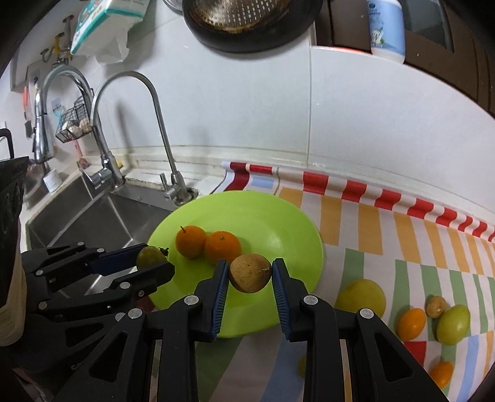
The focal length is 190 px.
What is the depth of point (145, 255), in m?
0.14
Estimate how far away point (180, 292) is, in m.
0.18
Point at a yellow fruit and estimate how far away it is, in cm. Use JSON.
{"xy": [360, 298], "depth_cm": 13.3}
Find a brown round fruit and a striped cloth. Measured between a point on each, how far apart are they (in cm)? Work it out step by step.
Brown round fruit: at (250, 277), depth ≈ 11.0 cm
Striped cloth: at (387, 235), depth ≈ 23.1 cm
Difference across the image ≈ 20.5 cm
Depth difference = 23.1 − 11.0 = 12.1 cm
Straight-line distance = √(difference across the image² + depth difference²) = √(20.5² + 12.1²) = 23.8 cm
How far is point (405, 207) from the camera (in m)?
0.25
